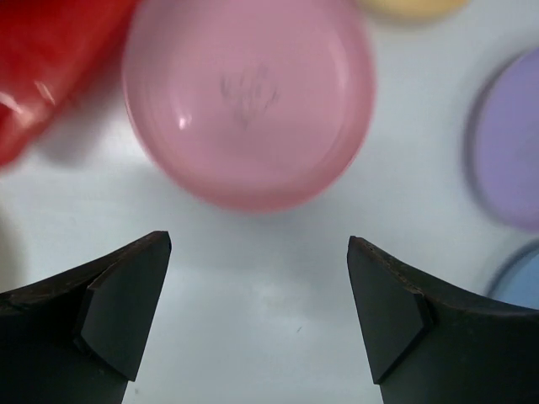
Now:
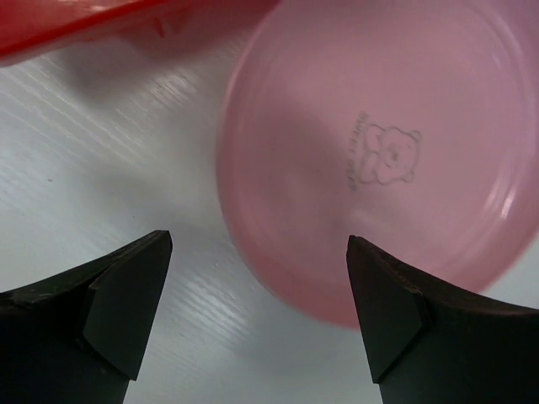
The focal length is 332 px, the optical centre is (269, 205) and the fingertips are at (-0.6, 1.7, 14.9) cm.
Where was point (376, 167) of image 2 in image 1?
[250, 103]
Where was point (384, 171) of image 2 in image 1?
[258, 102]
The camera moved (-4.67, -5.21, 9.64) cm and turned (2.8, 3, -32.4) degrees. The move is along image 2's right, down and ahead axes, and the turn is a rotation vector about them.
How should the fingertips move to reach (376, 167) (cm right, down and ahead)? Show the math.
In image 1: (250, 103)
Lens distortion: small
With the camera's turn undone = (250, 103) rotated by (-2.8, -3, 32.4) degrees = (286, 121)
Disparity in x = 286 - 376 = -90 px
Pixels from centre = 286 - 269 = 17 px
Depth = (focal length * move right - pixels from centre * move ahead) / disparity = (332 * (-4.67) - 17 * 9.64) / (-90) = (-1550.44 - 163.88) / (-90) = -1714.32 / (-90) = 19.0 cm
Right of the camera = (x - centre x) * depth / focal length = (376 - 269) * 19.0 / 332 = 6.1 cm
Down from the camera = (y - centre y) * depth / focal length = (167 - 205) * 19.0 / 332 = -2.2 cm
From the fingertips = (right, down, depth) - fingertips = (6.1, -2.2, 19.0) - (-0.6, 1.7, 14.9) = (6.7, -3.9, 4.1) cm
Between the fingers? no
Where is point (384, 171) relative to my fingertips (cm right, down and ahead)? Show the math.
In image 1: (258, 102)
Lens distortion: small
With the camera's turn undone = (258, 102) rotated by (-2.8, -3, 32.4) degrees = (293, 124)
Disparity in x = 293 - 384 = -91 px
Pixels from centre = 293 - 269 = 24 px
Depth = (focal length * move right - pixels from centre * move ahead) / disparity = (332 * (-4.67) - 24 * 9.64) / (-91) = (-1550.44 - 231.36) / (-91) = -1781.8 / (-91) = 19.6 cm
Right of the camera = (x - centre x) * depth / focal length = (384 - 269) * 19.6 / 332 = 6.8 cm
Down from the camera = (y - centre y) * depth / focal length = (171 - 205) * 19.6 / 332 = -2.0 cm
From the fingertips = (right, down, depth) - fingertips = (6.8, -2.0, 19.6) - (-0.6, 1.7, 14.9) = (7.4, -3.7, 4.7) cm
Between the fingers? no
